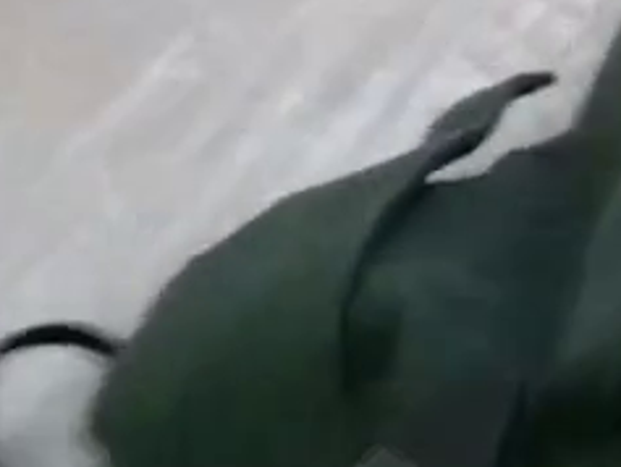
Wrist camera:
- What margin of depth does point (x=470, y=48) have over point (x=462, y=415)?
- 0.168 metres
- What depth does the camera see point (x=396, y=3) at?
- 0.252 metres
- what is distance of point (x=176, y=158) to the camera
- 0.249 metres
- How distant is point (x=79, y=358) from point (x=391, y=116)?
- 0.106 metres
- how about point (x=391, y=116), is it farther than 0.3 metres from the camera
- No
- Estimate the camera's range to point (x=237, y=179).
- 0.246 metres
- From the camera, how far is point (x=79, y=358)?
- 0.240 metres
